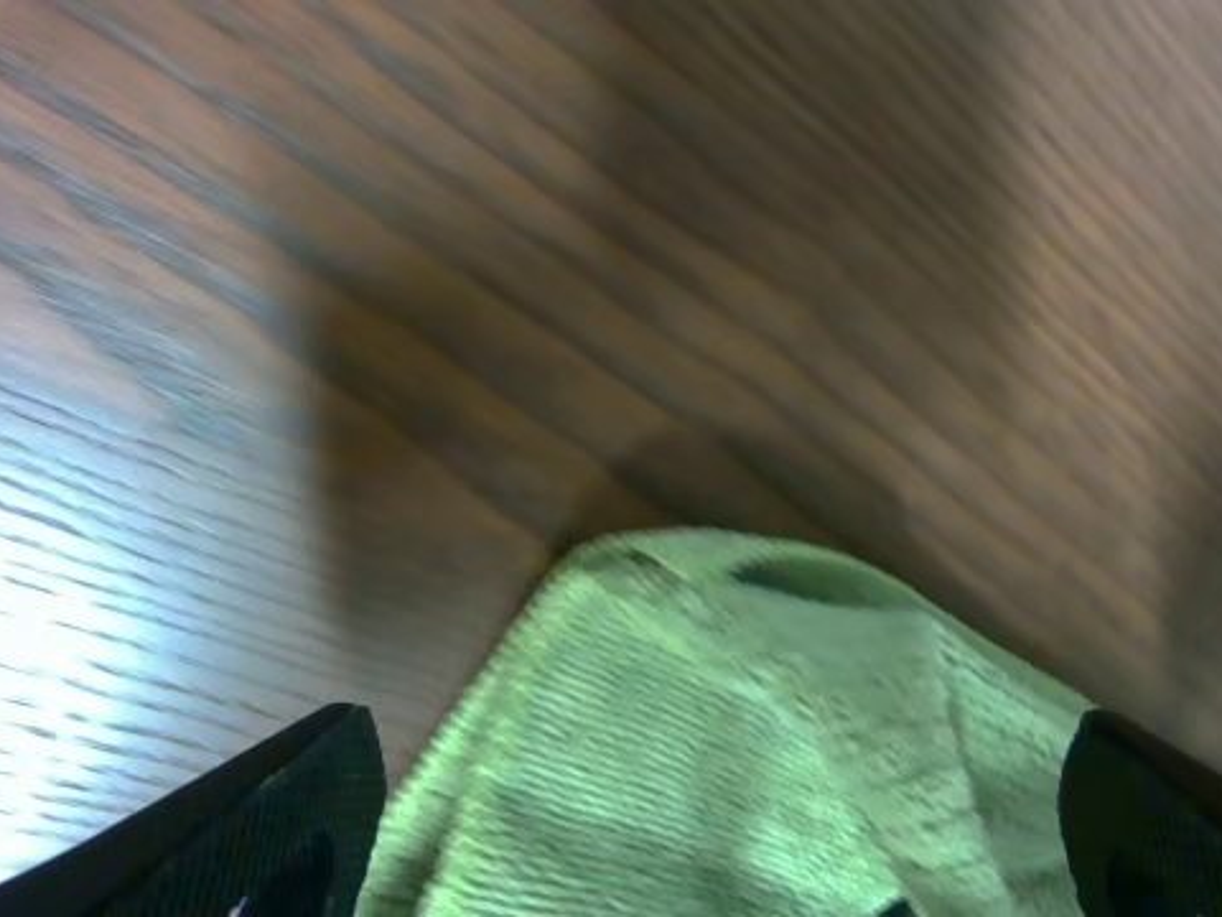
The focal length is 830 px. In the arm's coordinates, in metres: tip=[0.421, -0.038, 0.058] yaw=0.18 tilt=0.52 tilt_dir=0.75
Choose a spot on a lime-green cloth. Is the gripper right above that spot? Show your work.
Lime-green cloth: at (744, 739)
Where the gripper would land: (561, 590)
Error right in the picture ≈ 0.037 m
Error up in the picture ≈ -0.037 m
Picture right, in the arm's axes = (cos(yaw), sin(yaw)) = (cos(0.18), sin(0.18)) = (0.984, 0.179)
Picture up, in the arm's axes = (-sin(yaw), cos(yaw)) = (-0.179, 0.984)
Move = error right · picture right + error up · picture up = 0.037 · (0.984, 0.179) + (-0.037) · (-0.179, 0.984) = (0.043, -0.030) m
New position = tip + move = (0.421, -0.038) + (0.043, -0.030) = (0.464, -0.068) m
Distance to move = √(0.043² + (-0.030)²) = 0.052 m
Lined up (within 0.02 m)? 0.052 ≥ 0.02, so no
